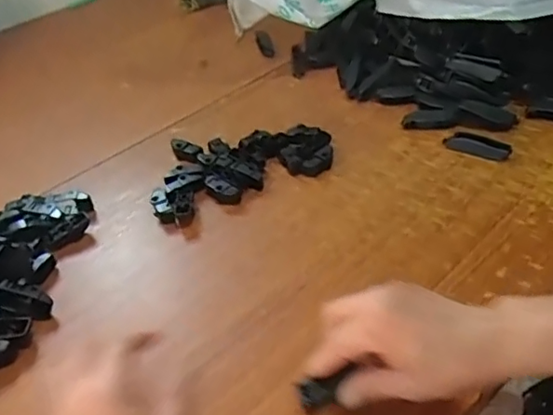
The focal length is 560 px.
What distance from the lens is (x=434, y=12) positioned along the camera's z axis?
71.7cm

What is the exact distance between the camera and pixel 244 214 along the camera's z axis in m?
0.61

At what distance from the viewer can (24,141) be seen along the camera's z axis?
75.5 cm

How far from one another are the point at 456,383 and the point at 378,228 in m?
0.23

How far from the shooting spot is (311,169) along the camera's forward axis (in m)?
0.64

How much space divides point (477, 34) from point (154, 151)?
0.43 meters

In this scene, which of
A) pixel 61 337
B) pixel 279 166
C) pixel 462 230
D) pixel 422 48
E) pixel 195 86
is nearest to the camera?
pixel 61 337

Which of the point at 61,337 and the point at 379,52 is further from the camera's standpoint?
the point at 379,52

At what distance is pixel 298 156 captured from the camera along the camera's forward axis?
25.47 inches

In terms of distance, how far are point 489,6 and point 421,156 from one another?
20.6 cm

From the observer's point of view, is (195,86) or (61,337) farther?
(195,86)

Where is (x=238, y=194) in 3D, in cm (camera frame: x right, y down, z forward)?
(-4.1, -1.4, 61.2)

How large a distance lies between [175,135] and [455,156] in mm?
345

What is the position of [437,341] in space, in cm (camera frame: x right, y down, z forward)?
(10.3, 8.5, 35.7)

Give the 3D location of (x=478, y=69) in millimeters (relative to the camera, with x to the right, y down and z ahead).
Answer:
(250, -171, 691)

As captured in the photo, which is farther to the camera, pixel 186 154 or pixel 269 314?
pixel 186 154

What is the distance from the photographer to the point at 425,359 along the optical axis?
359 millimetres

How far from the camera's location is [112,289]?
538 mm

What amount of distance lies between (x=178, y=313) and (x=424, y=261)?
23.8 cm

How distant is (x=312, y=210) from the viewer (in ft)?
1.94

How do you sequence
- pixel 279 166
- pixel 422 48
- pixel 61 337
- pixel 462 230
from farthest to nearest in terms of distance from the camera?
1. pixel 422 48
2. pixel 279 166
3. pixel 462 230
4. pixel 61 337

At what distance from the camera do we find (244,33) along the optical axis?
0.93 meters

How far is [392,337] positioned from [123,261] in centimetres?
30.8
